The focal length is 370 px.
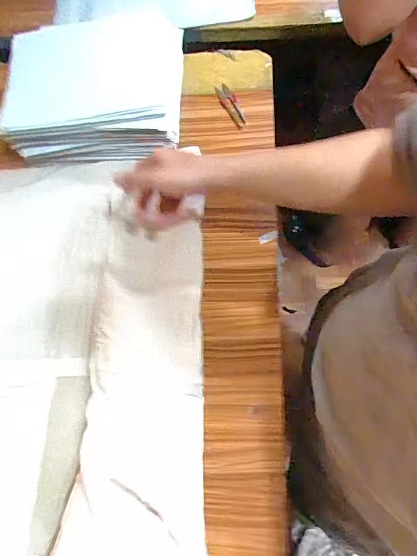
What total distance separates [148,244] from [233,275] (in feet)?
0.455

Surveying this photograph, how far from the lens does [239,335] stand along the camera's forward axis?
52.2cm

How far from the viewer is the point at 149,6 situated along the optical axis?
0.899 metres

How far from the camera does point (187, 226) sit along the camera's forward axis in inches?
22.27

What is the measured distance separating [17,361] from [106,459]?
195 mm

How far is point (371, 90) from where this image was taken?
2.093 ft

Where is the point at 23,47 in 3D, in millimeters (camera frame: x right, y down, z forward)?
(-295, -369, 573)

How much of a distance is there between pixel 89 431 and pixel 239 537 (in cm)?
21.3

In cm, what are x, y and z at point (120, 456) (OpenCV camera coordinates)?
(-10.1, 20.6, 45.9)

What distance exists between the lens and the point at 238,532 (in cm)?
46.1

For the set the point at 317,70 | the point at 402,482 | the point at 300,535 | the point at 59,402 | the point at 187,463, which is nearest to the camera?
the point at 402,482

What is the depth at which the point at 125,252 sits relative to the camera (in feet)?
1.854

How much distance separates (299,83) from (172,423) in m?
0.698

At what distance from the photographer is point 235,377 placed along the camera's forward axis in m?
0.508

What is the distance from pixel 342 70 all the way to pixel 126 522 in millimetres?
839

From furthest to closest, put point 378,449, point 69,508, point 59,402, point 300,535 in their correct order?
point 300,535 > point 59,402 > point 69,508 > point 378,449

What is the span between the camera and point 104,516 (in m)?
0.433

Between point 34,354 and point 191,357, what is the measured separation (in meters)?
0.224

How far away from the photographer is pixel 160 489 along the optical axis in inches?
18.14

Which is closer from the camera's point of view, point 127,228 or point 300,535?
point 127,228

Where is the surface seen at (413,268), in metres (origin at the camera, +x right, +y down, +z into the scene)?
(0.172, -0.008, 0.306)

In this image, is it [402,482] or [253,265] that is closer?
[402,482]

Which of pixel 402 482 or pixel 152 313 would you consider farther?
pixel 152 313
